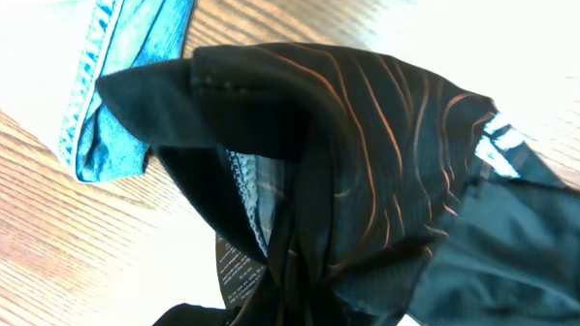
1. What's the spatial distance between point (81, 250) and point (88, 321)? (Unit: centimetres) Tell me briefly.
From point (81, 250) to point (88, 321) it is 7.7 cm.
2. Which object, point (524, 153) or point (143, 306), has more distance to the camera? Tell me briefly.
Of the pair point (524, 153) and point (143, 306), the one farther out is point (143, 306).
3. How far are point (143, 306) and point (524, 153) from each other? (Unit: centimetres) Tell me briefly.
distance from point (143, 306) to point (524, 153) is roughly 30.3 cm
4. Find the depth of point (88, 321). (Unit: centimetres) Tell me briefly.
The depth of point (88, 321) is 28.2 cm.
